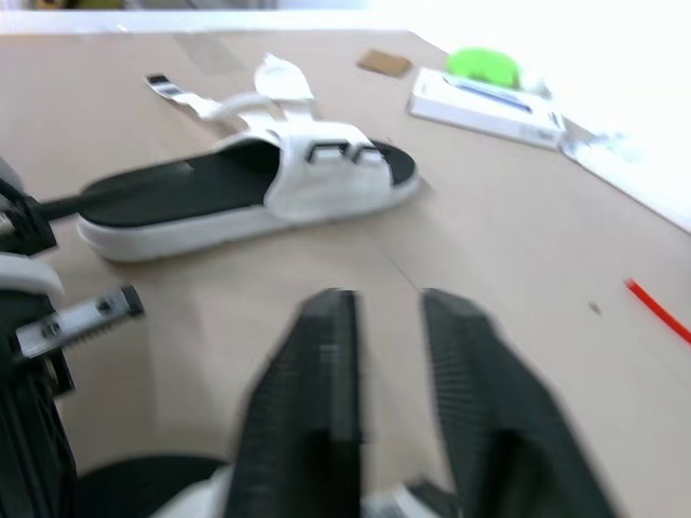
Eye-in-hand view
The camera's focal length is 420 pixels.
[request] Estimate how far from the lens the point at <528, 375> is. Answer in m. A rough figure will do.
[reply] around 0.07 metres
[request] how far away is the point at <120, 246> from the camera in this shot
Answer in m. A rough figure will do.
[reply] around 0.25 metres
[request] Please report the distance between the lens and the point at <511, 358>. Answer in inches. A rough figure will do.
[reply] around 3 inches
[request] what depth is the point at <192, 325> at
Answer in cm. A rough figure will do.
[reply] around 24 centimetres
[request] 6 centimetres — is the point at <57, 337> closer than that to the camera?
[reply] no
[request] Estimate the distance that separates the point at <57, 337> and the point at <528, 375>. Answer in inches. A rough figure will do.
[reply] around 6 inches
